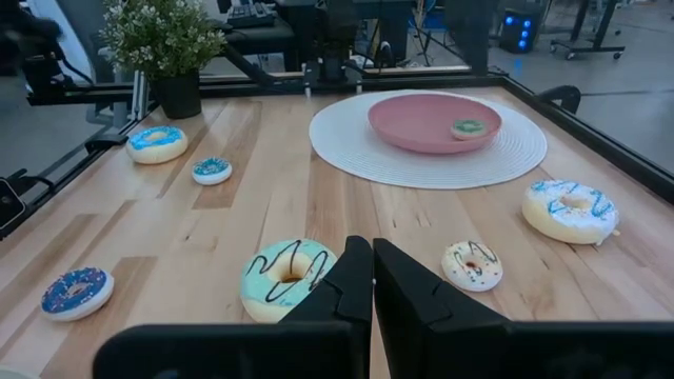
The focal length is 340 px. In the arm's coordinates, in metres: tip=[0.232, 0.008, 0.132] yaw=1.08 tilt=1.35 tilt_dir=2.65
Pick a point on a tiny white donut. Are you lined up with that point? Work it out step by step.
Tiny white donut: at (471, 263)
Where the gripper would land if it went straight down: below the picture
Offset right in the picture ≈ 0.103 m
Offset up in the picture ≈ 0.127 m
Picture right, in the arm's axes = (cos(yaw), sin(yaw)) = (cos(1.08), sin(1.08)) = (0.471, 0.882)
Picture up, in the arm's axes = (-sin(yaw), cos(yaw)) = (-0.882, 0.471)
Move = offset right × picture right + offset up × picture up = 0.103 × (0.471, 0.882) + 0.127 × (-0.882, 0.471) = (-0.064, 0.151) m
Goal = tip + move = (0.232, 0.008) + (-0.064, 0.151) = (0.168, 0.159) m
Length of the move = √((-0.064)² + 0.151²) = 0.164 m
Lined up (within 0.02 m)? 0.164 ≥ 0.02, so no
